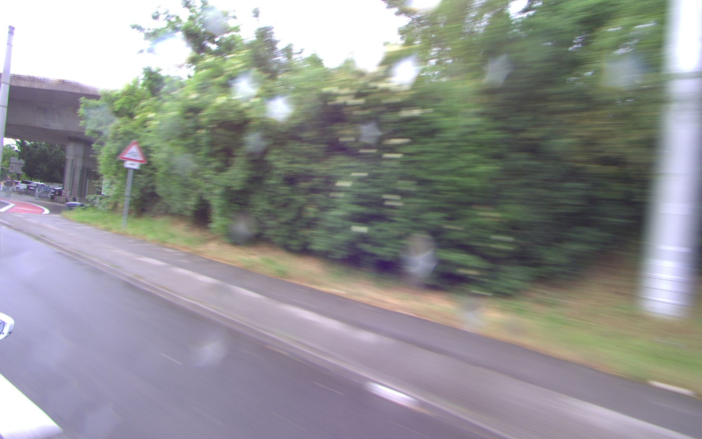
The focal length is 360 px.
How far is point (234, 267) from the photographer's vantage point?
8.57 m

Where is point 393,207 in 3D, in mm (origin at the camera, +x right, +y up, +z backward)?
(764, 395, -6660)

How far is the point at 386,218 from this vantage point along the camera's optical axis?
7.33 m

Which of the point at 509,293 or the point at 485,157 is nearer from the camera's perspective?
the point at 485,157

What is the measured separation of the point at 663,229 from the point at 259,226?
344 inches

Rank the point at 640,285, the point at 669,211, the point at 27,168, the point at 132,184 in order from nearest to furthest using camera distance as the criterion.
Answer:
the point at 669,211 → the point at 640,285 → the point at 132,184 → the point at 27,168

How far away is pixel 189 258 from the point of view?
9.13 meters

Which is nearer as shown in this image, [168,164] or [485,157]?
[485,157]

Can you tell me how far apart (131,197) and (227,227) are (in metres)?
7.90

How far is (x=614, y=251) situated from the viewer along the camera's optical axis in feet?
22.8

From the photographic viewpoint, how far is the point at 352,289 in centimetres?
715

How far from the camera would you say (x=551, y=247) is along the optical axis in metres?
6.56

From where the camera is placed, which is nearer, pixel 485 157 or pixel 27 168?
pixel 485 157

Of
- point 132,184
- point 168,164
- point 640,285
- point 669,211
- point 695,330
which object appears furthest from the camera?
point 132,184

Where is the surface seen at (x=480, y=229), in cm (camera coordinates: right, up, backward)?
(219, -1, -616)

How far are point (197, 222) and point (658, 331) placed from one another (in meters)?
13.5

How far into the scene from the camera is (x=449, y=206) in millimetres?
6217

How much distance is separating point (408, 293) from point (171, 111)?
822 centimetres

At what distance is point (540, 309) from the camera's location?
6.16 metres

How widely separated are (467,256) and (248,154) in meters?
5.85

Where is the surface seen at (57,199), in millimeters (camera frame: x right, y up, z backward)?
(-29052, 2805, -35508)

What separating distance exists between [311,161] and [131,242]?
670 cm

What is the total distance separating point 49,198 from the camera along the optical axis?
34.7 meters
